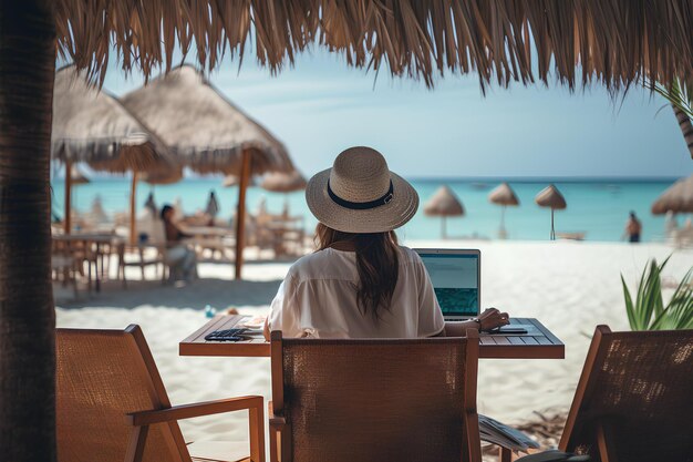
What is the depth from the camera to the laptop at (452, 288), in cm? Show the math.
Edges: (447, 248), (447, 320)
Actual span across the line of sight ≈ 28.8 cm
Apparent span = 320 - 248 = 72 px
Focal length ≈ 750 px
Depth = focal length × actual span / apparent span = 750 × 28.8 / 72 = 300.0 cm
